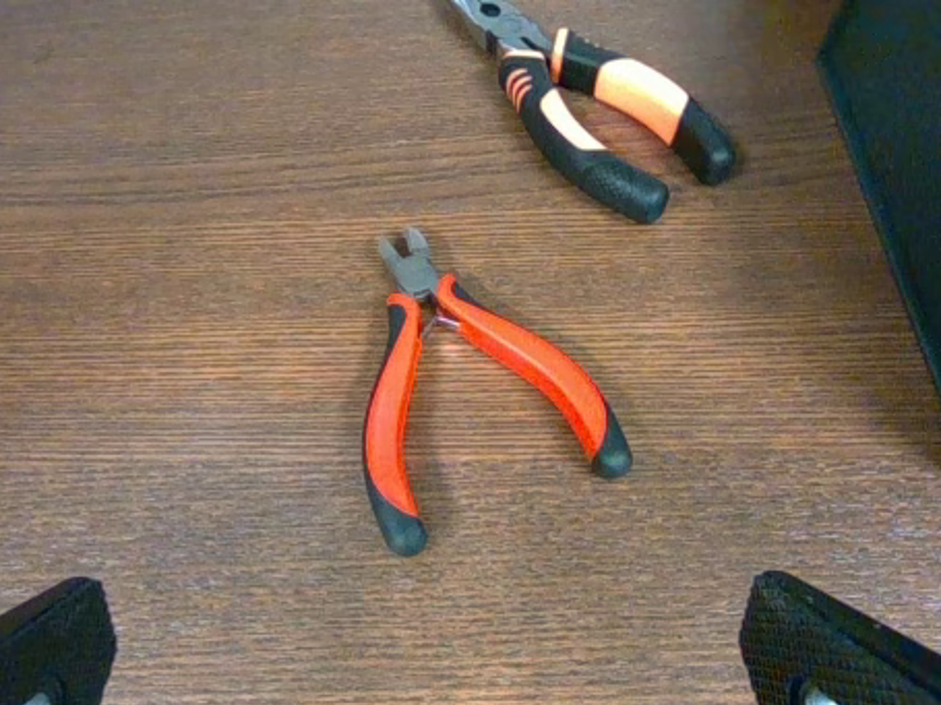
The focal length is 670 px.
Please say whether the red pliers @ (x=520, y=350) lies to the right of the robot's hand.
Yes
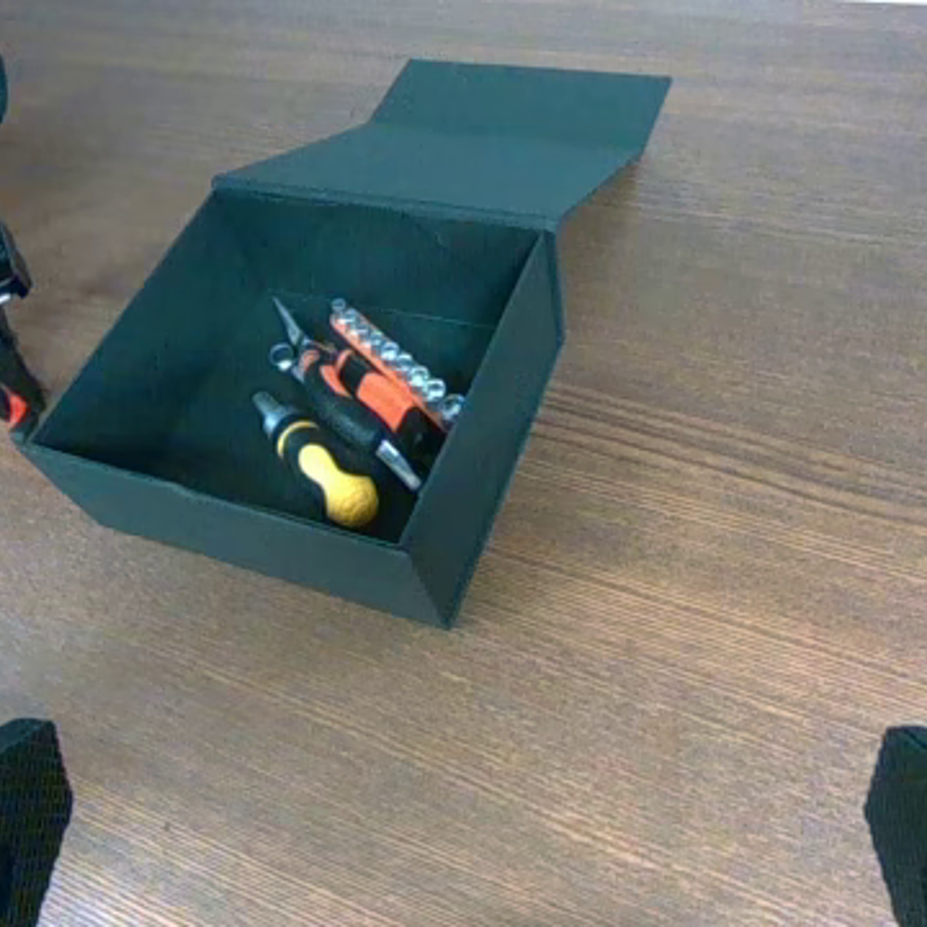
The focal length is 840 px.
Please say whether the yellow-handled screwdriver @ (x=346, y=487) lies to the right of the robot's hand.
No
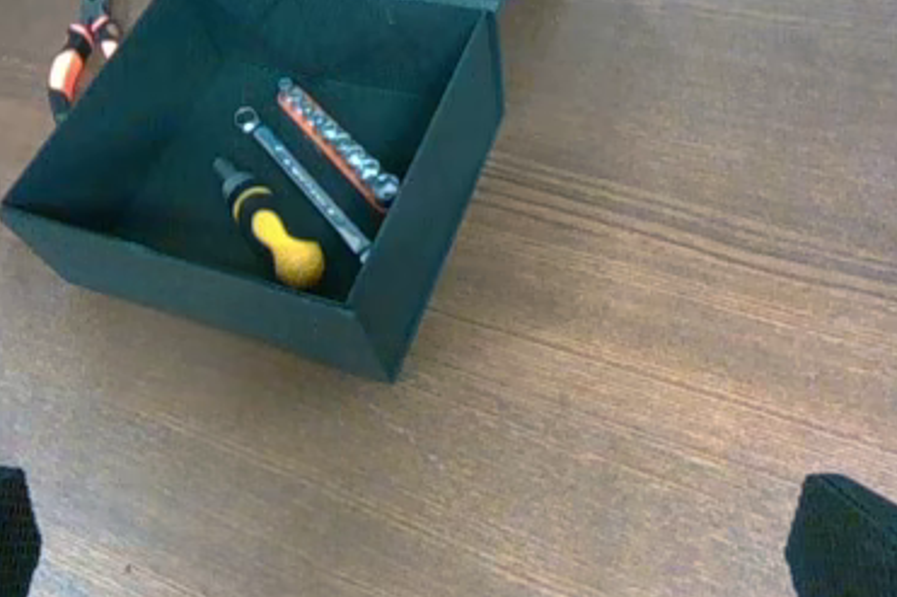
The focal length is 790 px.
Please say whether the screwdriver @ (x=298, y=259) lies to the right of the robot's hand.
No
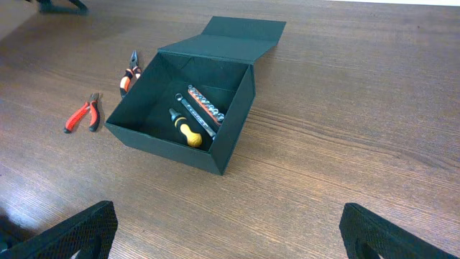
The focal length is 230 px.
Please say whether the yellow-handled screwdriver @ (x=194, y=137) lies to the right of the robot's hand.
No
